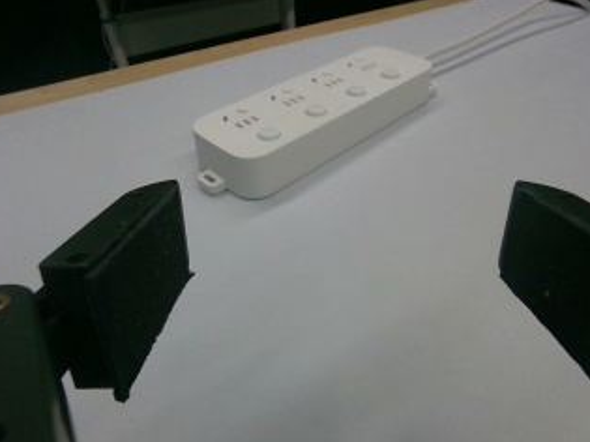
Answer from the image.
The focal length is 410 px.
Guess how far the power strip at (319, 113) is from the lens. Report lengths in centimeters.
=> Approx. 27.1 centimeters
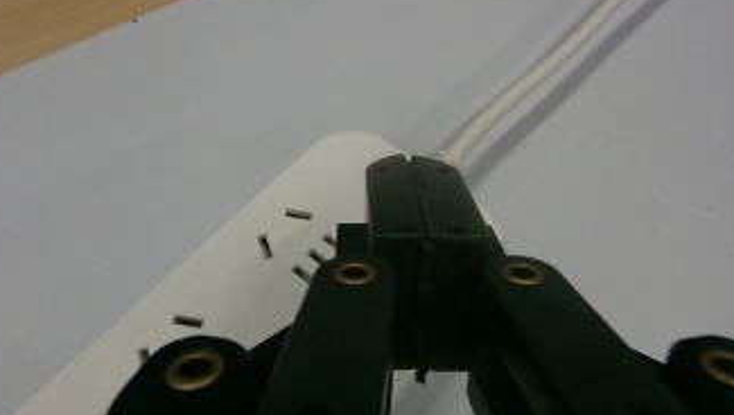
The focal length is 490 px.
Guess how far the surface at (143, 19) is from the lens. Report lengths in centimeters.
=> Approx. 23.1 centimeters
